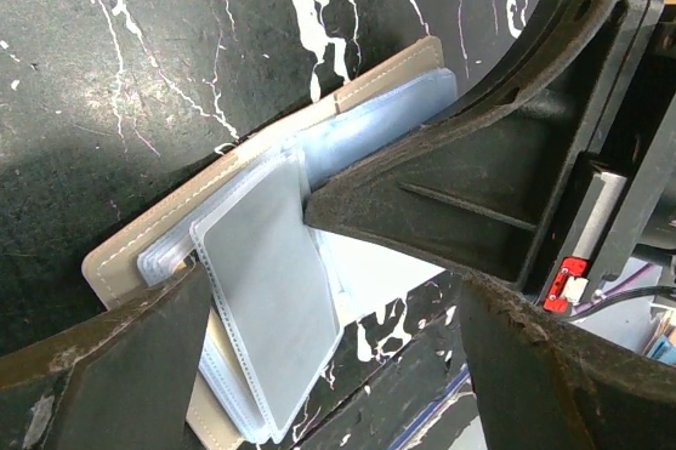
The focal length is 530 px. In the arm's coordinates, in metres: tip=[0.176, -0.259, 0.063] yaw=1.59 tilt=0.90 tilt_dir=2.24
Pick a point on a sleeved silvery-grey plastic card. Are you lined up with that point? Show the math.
Sleeved silvery-grey plastic card: at (251, 235)
Spot straight below the gripper: (258, 241)
Gap right in the image ≈ -0.003 m
Gap up in the image ≈ 0.003 m
Image right, in the arm's axes = (cos(yaw), sin(yaw)) = (cos(1.59), sin(1.59)) = (-0.019, 1.000)
Image up, in the arm's axes = (-sin(yaw), cos(yaw)) = (-1.000, -0.019)
Move = gap right × image right + gap up × image up = -0.003 × (-0.019, 1.000) + 0.003 × (-1.000, -0.019) = (-0.003, -0.003) m
Goal = tip + move = (0.176, -0.259) + (-0.003, -0.003) = (0.173, -0.262) m
Distance to move = √((-0.003)² + (-0.003)²) = 0.004 m
Lined up (within 0.02 m)? 0.004 < 0.02, so yes
